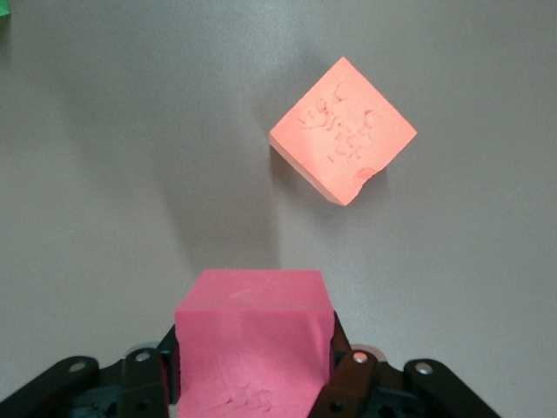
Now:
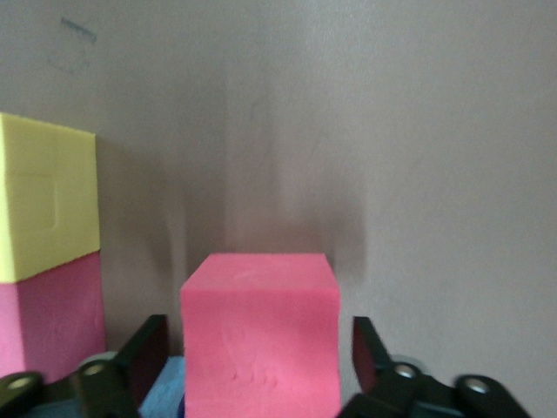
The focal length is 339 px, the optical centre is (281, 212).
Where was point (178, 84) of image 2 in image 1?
out of view
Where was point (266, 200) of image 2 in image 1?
out of view
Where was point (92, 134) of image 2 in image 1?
out of view
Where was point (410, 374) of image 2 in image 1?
on the gripper
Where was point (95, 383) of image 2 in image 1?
on the gripper
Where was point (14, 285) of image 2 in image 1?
out of view
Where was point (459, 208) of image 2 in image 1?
out of view
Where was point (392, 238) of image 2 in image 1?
out of view
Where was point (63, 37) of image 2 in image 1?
out of view
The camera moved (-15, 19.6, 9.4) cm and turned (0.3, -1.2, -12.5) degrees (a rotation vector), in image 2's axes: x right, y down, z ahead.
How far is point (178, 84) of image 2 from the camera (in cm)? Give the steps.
Same point in image 1: out of view, so can't triangulate
Estimated depth ≈ 17.4 cm
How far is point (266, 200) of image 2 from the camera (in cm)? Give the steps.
Same point in image 1: out of view, so can't triangulate
Estimated depth ≈ 17.9 cm
